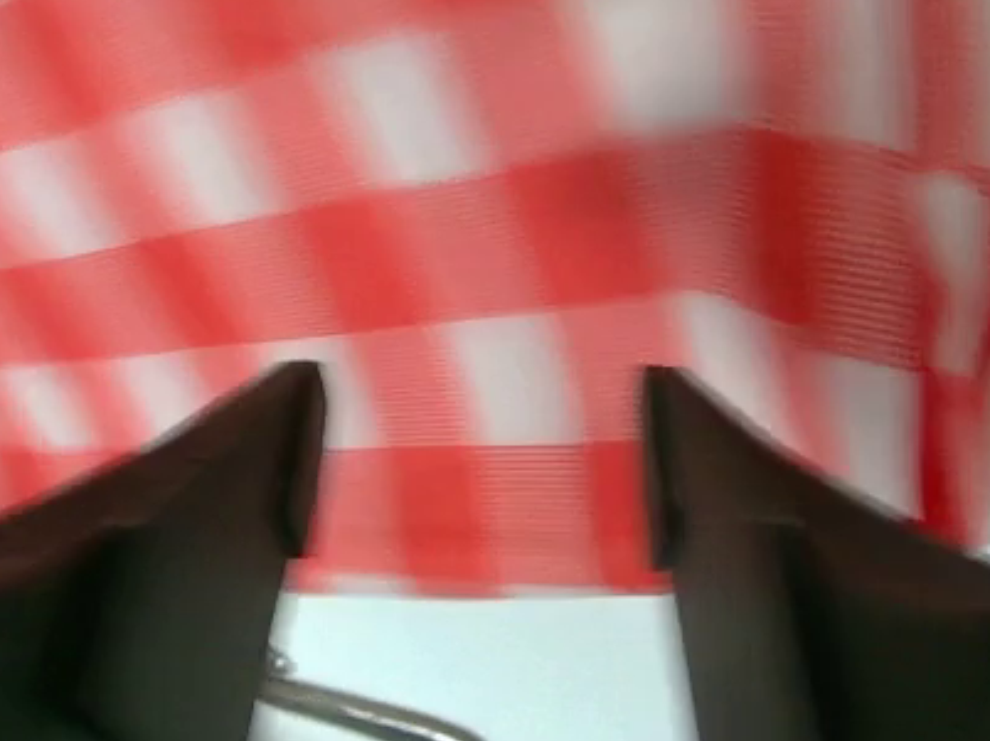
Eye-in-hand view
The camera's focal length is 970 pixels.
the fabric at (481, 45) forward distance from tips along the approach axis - 6.3 centimetres
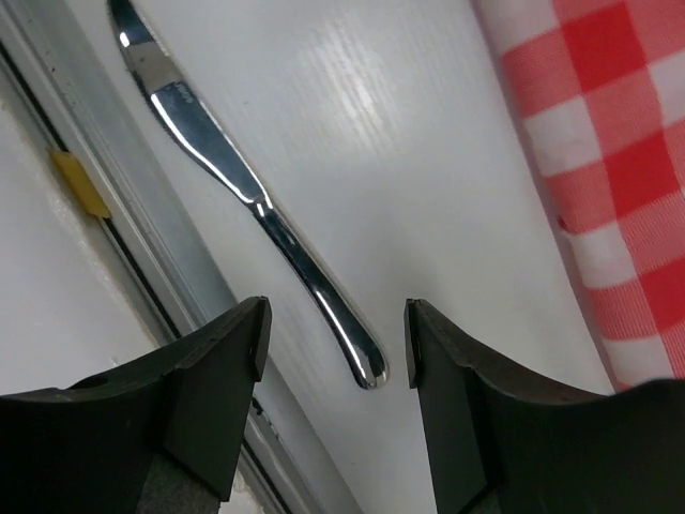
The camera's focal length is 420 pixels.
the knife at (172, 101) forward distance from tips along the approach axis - 9.6 centimetres
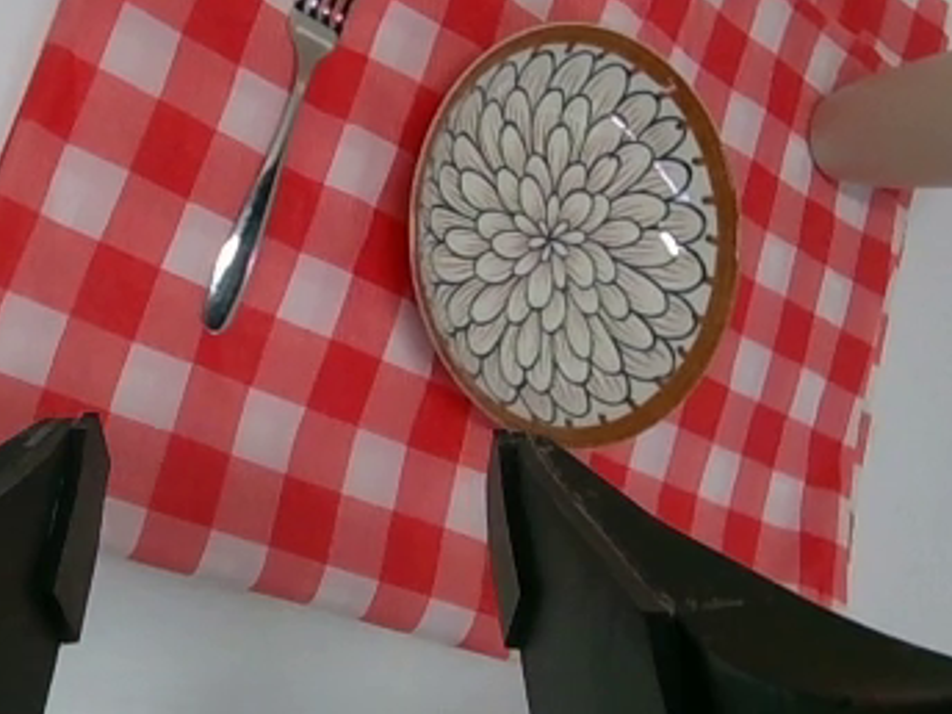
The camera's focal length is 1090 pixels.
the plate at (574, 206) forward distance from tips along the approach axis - 32.1 centimetres
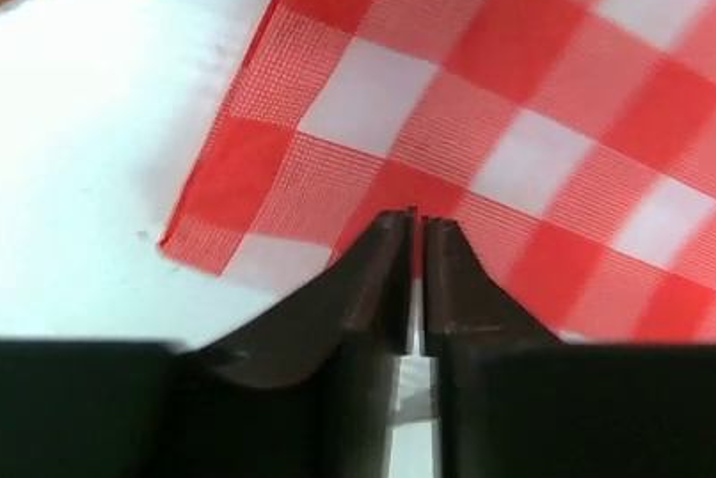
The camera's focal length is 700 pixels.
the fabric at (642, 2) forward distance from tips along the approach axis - 7.3 centimetres
